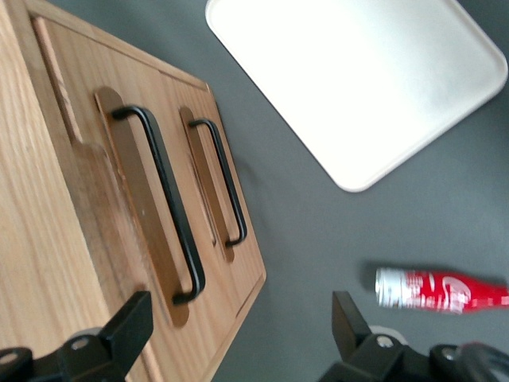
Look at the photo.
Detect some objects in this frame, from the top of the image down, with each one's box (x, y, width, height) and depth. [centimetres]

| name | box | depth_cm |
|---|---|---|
| white tray | [206, 0, 301, 192] | 44.7 |
| wooden cabinet | [0, 0, 266, 382] | 25.3 |
| red bottle | [375, 268, 134, 46] | 43.2 |

